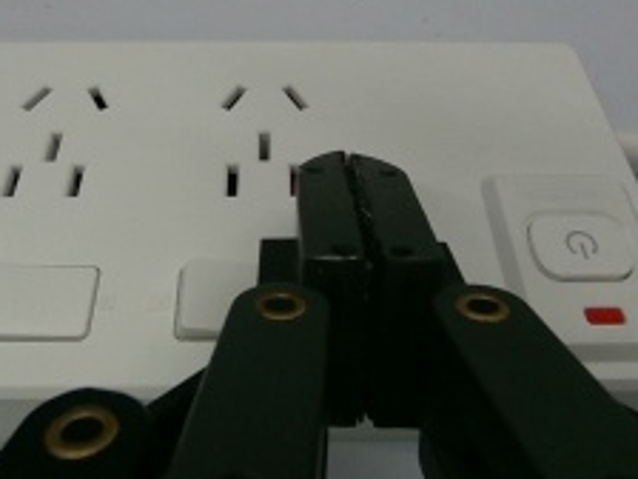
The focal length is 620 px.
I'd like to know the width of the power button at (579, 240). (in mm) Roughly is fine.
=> Looks like 17 mm.
